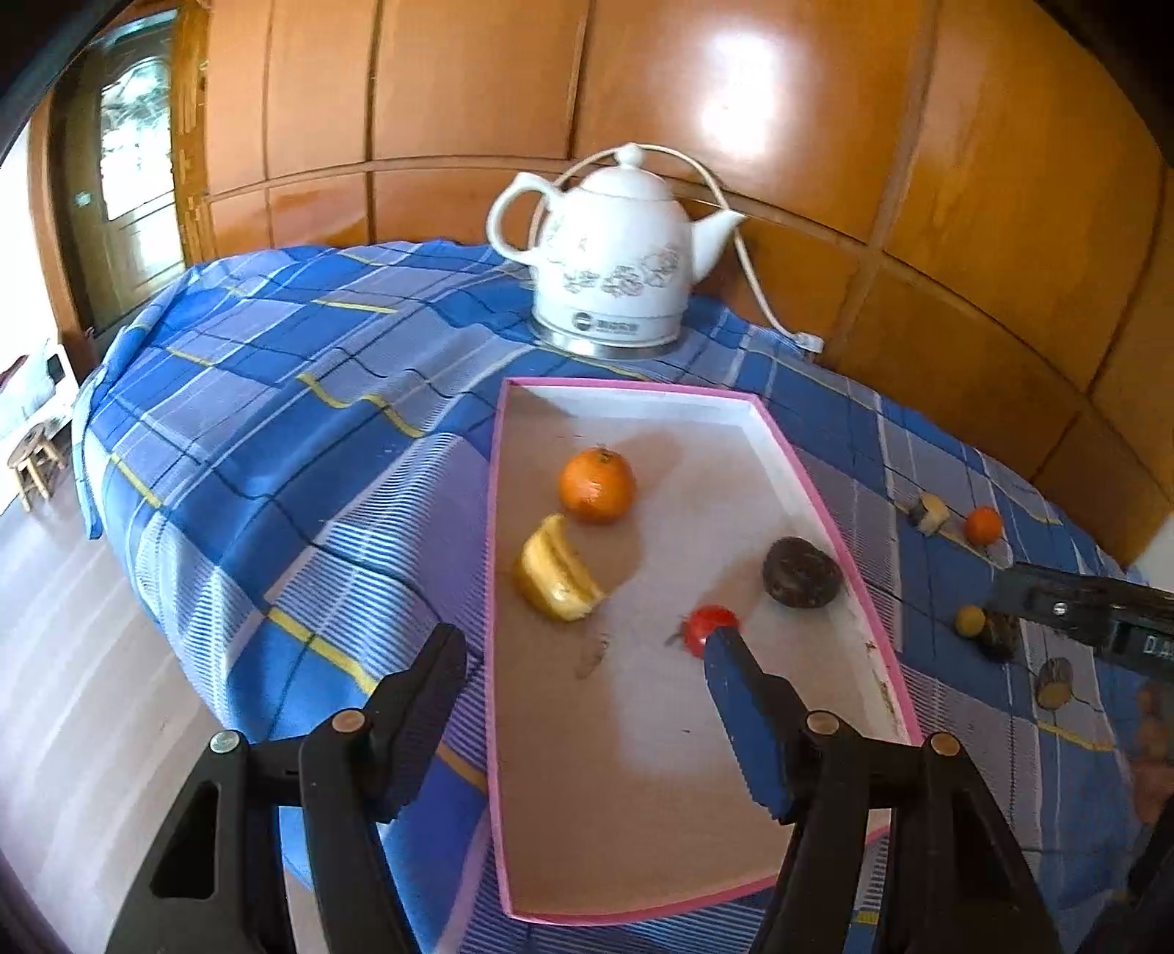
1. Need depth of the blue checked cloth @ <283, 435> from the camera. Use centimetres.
26.6cm
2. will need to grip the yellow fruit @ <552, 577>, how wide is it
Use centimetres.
3.2cm
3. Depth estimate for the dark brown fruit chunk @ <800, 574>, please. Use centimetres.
20.9cm
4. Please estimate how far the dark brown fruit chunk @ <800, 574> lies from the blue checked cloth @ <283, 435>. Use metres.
0.340m
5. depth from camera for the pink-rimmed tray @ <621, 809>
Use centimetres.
14.8cm
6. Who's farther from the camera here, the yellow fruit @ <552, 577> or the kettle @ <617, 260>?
The kettle
